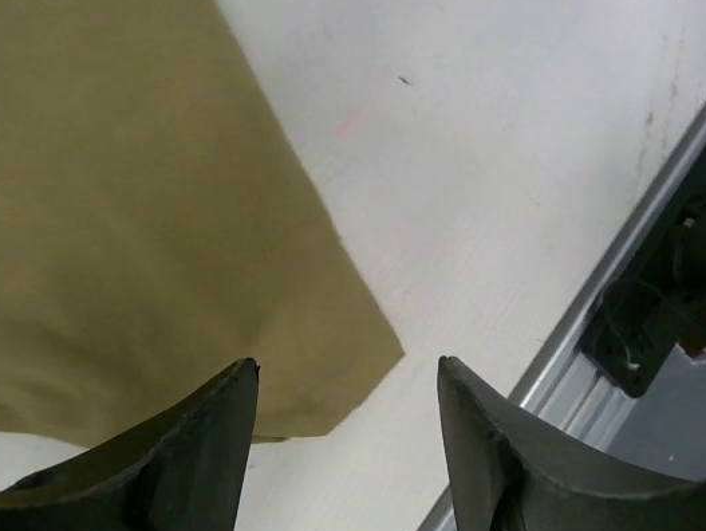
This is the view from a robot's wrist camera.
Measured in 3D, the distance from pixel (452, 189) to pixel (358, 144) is 5 centimetres.
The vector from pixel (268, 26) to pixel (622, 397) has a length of 30 centimetres.
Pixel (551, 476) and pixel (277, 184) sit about 16 centimetres from each other.
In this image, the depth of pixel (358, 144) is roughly 22 centimetres.
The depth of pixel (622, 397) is 33 centimetres.
